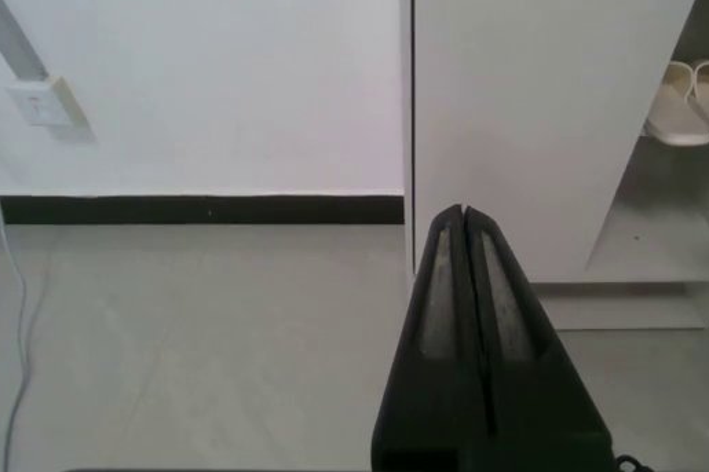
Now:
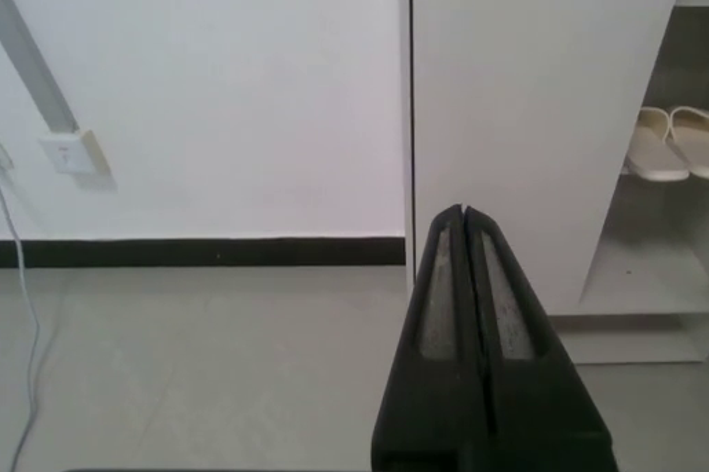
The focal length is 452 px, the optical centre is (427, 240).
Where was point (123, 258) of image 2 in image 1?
[109, 214]
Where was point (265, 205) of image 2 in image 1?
[255, 161]
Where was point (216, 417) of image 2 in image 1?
[212, 380]
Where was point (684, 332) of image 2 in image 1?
[689, 298]
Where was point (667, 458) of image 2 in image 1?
[664, 425]
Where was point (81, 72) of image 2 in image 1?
[44, 11]
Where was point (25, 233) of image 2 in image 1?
[2, 188]
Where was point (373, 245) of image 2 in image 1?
[371, 203]
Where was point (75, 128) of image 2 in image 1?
[44, 76]
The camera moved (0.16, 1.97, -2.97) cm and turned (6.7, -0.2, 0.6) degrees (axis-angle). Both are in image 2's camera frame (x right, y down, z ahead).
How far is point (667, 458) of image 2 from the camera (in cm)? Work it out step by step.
Same point in image 1: (664, 425)
Lens distortion: small
Without the rotation = (664, 425) rotated by (-6.7, 0.2, -0.6) degrees = (682, 488)
Parallax in y = 488 - 458 = 30 px
Pixels from centre = 488 - 240 = 248 px
Depth = (focal length * move down - pixels from centre * move ahead) / parallax = (452 * 1.97 - 248 * (-2.97)) / 30 = (890.44 - (-736.56)) / 30 = 1627 / 30 = 54.2 cm
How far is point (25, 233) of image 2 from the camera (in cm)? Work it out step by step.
Same point in image 1: (2, 188)
Lens distortion: too large to triangulate
Depth: about 73.0 cm
